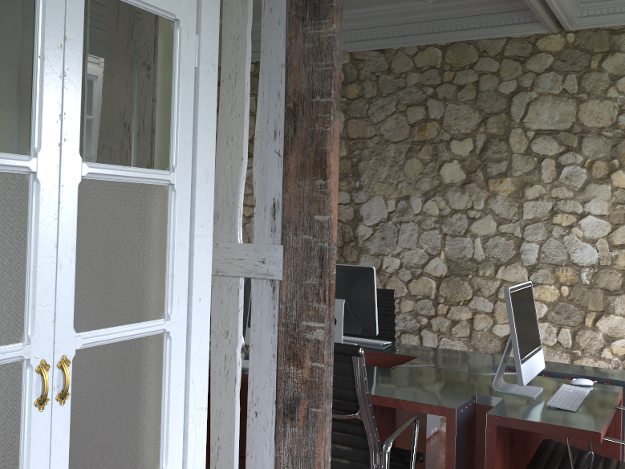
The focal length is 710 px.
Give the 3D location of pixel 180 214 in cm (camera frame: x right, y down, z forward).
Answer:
(-39, -6, 210)

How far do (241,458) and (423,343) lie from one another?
5.20ft

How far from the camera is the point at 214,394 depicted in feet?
8.45

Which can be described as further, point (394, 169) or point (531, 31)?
point (394, 169)

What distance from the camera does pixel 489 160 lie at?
4977 mm

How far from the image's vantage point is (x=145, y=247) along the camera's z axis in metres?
1.99

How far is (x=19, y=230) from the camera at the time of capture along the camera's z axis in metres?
1.61

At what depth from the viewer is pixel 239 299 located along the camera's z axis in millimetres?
2525

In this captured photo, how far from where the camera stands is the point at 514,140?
489 cm

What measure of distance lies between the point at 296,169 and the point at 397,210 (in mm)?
2977

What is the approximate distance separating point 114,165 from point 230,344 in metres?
0.92

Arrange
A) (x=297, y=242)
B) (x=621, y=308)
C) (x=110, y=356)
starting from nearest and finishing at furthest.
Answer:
1. (x=110, y=356)
2. (x=297, y=242)
3. (x=621, y=308)

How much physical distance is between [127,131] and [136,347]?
23.5 inches

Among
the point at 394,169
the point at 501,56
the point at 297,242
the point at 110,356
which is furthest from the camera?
the point at 394,169

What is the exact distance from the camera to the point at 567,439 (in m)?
2.88

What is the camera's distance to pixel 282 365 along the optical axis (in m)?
2.43

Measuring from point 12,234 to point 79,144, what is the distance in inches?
11.6

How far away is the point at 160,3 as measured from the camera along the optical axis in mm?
1976

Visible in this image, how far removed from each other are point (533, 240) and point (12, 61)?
395cm

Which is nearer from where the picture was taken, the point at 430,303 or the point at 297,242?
the point at 297,242

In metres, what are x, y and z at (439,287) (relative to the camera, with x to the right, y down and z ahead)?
(0.91, 0.38, 5.16)

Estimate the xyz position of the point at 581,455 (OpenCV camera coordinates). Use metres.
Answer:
(1.20, 0.99, 3.27)
